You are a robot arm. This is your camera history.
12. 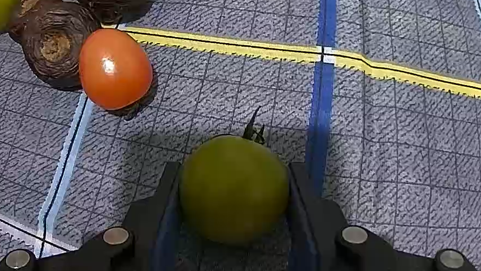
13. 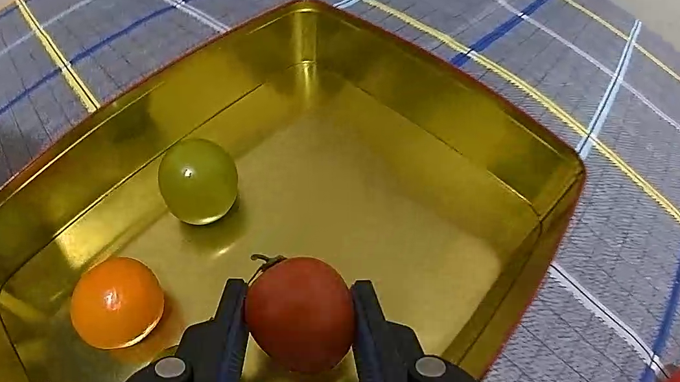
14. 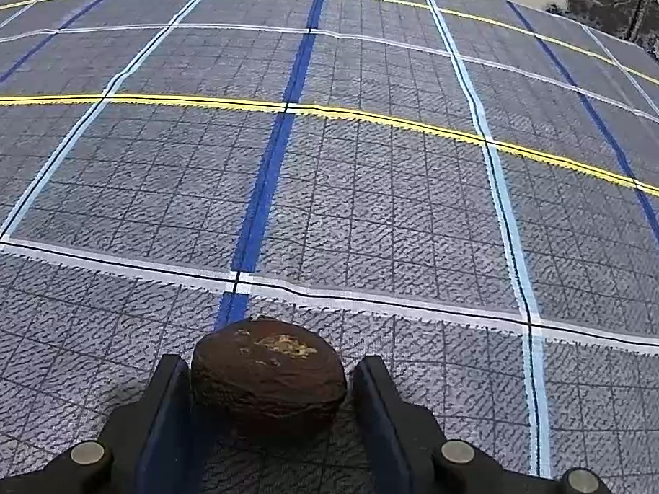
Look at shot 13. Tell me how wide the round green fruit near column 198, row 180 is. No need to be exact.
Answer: Maybe 4 cm.
